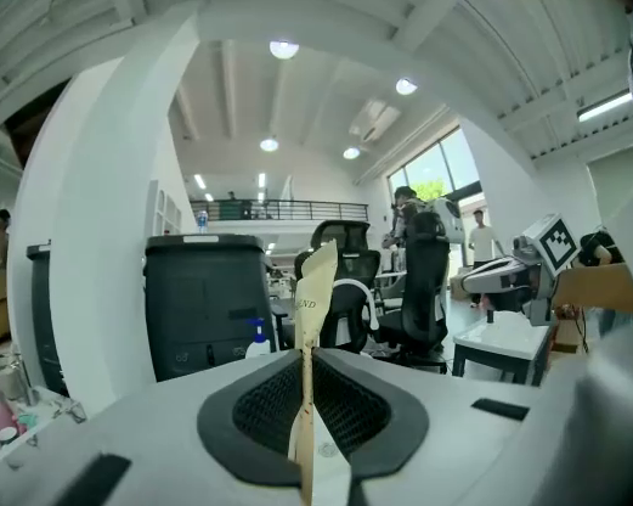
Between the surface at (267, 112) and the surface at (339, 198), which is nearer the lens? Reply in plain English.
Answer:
The surface at (267, 112), by the look of it.
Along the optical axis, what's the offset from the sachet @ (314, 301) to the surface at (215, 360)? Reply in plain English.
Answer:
0.48 m behind.
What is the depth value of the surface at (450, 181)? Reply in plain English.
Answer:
4.13 m.
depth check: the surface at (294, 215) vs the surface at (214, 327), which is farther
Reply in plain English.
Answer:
The surface at (294, 215) is deeper.
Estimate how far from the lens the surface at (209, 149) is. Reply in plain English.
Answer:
Around 4.63 m.
